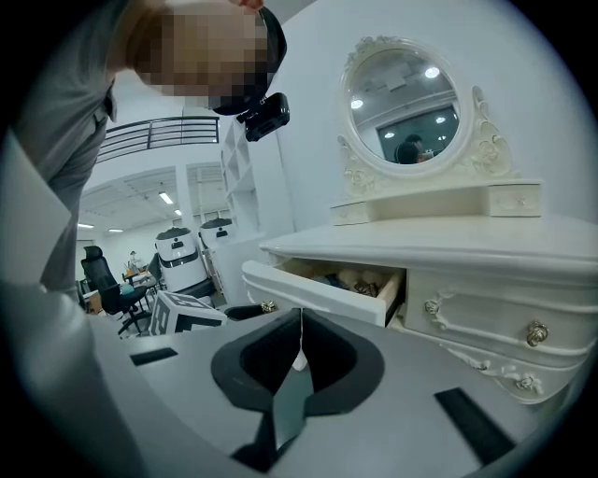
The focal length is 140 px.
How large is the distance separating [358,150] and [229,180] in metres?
1.423

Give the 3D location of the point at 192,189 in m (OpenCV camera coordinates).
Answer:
(-3.013, -1.417, 3.213)

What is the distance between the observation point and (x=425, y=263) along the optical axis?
14.3cm

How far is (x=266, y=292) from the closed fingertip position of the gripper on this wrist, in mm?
189

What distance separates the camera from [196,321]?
12.3cm

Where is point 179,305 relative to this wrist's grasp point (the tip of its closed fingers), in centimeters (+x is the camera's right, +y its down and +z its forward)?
(-12.3, 1.8, 1.0)

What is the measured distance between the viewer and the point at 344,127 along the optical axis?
540mm

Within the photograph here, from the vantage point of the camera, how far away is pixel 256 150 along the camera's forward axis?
2.869 feet

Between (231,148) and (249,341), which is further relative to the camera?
(231,148)

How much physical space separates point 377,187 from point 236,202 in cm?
140.9

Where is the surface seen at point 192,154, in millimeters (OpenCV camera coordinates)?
(-2188, -1725, 2158)

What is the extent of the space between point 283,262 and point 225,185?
5.342 feet

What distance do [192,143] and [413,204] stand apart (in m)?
3.787

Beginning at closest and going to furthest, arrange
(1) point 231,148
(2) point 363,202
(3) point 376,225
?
(3) point 376,225 < (2) point 363,202 < (1) point 231,148

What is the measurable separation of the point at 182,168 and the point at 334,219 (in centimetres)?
315.7

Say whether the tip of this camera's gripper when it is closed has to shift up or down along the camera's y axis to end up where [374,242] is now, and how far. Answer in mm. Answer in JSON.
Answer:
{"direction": "up", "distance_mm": 49}

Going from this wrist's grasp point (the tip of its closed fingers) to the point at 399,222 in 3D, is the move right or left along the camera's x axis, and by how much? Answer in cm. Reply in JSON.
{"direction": "right", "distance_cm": 31.7}

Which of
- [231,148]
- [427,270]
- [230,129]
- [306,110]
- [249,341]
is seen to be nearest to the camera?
[249,341]

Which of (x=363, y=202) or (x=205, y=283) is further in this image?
(x=205, y=283)

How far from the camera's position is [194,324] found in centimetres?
12.2

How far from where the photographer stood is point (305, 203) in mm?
917

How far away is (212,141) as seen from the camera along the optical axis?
2500 mm

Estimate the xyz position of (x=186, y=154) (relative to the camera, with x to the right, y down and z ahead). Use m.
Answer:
(-2.287, -1.715, 2.099)

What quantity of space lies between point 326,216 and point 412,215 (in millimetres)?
455

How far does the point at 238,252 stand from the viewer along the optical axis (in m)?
0.834

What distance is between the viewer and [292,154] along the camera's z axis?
0.888 metres

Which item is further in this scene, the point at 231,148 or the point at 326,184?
the point at 231,148
